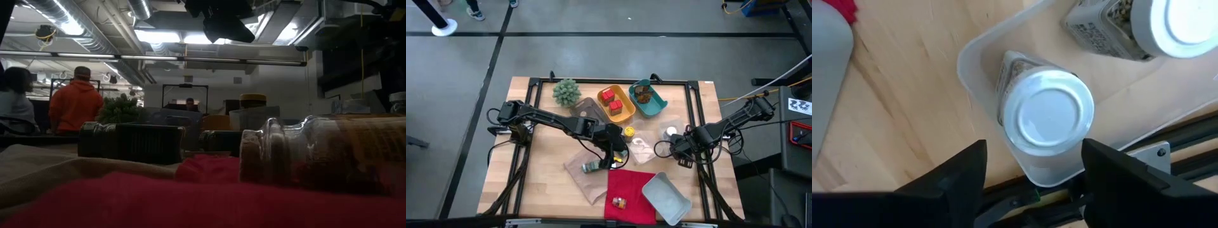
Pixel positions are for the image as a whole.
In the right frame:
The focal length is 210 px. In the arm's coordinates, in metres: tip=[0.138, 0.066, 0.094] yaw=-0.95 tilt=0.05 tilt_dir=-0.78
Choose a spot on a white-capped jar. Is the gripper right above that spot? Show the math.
White-capped jar: at (1046, 115)
Spot straight below the gripper: (1034, 148)
Error right in the picture ~ 0.005 m
Error up in the picture ~ 0.020 m
Picture right, in the arm's axes = (cos(yaw), sin(yaw)) = (cos(-0.95), sin(-0.95)) = (0.582, -0.813)
Picture up, in the arm's axes = (-sin(yaw), cos(yaw)) = (0.813, 0.582)
Move = error right * picture right + error up * picture up = 0.005 * (0.582, -0.813) + 0.020 * (0.813, 0.582) = (0.019, 0.008) m
Goal = tip + move = (0.138, 0.066) + (0.019, 0.008) = (0.157, 0.074) m
Distance to move = sqrt(0.019**2 + 0.008**2) = 0.021 m
Lined up (within 0.02 m)? 0.021 >= 0.02, so no
